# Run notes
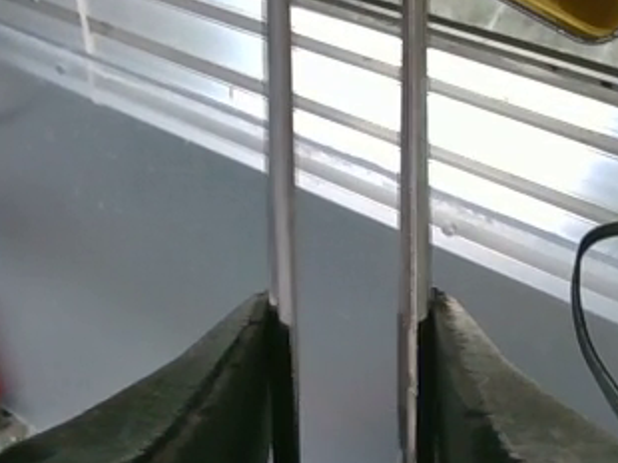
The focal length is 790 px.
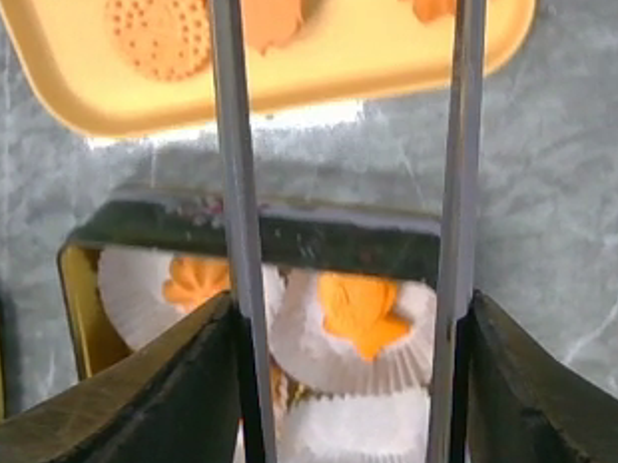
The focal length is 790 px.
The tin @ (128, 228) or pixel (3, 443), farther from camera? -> the tin @ (128, 228)
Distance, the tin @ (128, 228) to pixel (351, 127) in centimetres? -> 10.7 centimetres
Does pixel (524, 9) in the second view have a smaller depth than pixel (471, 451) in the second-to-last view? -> no
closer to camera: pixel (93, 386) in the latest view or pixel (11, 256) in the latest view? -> pixel (93, 386) in the latest view
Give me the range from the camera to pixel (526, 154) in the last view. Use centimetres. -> 33.6 centimetres
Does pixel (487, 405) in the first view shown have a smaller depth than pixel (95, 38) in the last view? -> yes
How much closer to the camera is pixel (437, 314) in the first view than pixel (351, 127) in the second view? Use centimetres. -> 21.9 centimetres
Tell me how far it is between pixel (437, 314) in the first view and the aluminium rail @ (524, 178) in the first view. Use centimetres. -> 17.9 centimetres
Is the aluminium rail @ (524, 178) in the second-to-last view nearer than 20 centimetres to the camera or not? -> no
